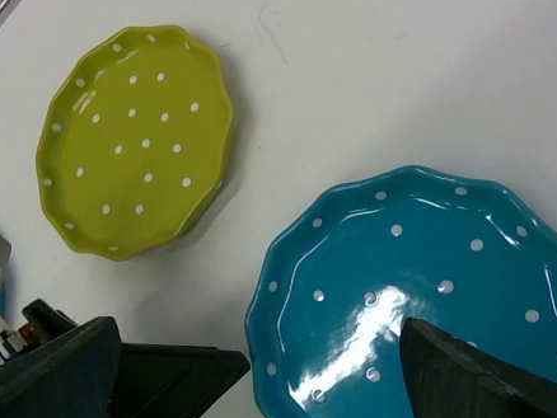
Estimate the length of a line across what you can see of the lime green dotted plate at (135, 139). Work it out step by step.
Real span ≈ 18.7 cm
Edges: (109, 257), (161, 26)
Span in the image = sqrt((161 - 109)^2 + (257 - 26)^2) = 237 px
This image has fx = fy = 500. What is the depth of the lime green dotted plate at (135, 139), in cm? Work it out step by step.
Distance from the camera = focal length * real span / span in the image = 500 * 18.7 / 237 = 39.5 cm
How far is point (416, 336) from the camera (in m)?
0.130
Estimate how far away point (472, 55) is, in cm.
31.1
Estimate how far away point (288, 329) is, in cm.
33.0
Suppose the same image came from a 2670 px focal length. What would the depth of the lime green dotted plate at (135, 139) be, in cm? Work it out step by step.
Distance from the camera = focal length * real span / span in the image = 2670 * 18.7 / 237 = 210.7 cm
